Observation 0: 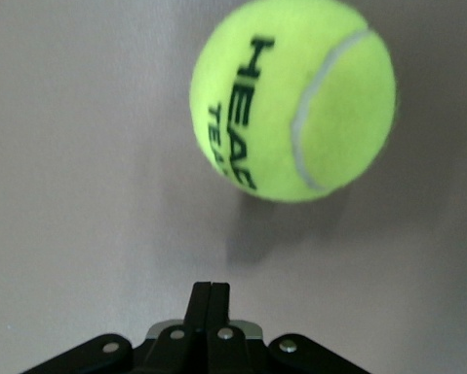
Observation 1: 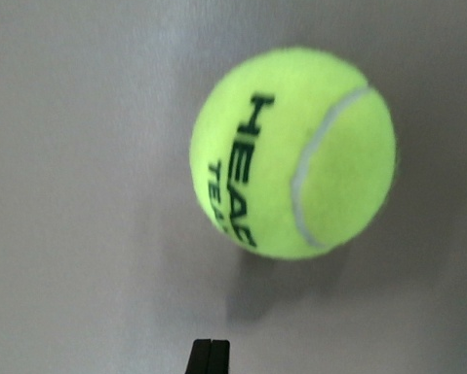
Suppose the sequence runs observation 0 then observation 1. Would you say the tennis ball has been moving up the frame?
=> No.
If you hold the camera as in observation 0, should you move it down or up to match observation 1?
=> Up.
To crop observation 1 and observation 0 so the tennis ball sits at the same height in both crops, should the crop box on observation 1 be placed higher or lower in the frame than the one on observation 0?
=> Lower.
